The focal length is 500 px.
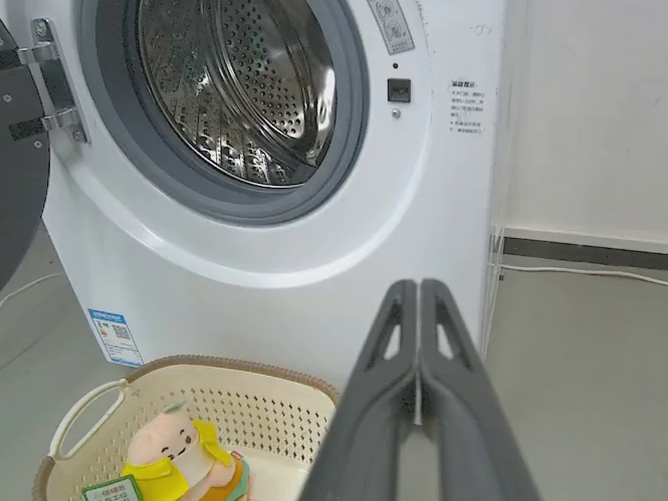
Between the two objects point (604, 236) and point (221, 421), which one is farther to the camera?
point (604, 236)

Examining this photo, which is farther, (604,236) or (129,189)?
(604,236)

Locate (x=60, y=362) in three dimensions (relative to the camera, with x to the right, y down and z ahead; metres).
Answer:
(-0.481, 0.200, 0.938)

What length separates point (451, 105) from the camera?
0.44 m

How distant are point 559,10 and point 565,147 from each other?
0.796 feet

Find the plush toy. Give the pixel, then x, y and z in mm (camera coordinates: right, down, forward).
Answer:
[178, 471], at (-166, 238, 549)

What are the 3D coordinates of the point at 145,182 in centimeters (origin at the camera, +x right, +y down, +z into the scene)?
(-23.2, -8.5, 65.6)

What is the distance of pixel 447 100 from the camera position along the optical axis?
43.7 centimetres

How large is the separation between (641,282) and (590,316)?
0.17 meters

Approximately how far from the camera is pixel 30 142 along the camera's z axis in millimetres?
609

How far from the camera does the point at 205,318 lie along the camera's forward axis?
2.342 ft

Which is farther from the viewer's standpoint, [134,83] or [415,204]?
[134,83]

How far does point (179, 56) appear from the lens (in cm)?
62.5

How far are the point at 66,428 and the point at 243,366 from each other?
0.20 m

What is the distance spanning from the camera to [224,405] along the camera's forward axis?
67.9 centimetres

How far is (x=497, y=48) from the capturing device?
40.0 centimetres

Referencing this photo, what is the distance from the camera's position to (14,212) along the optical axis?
1.998 feet

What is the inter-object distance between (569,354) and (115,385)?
0.68 m
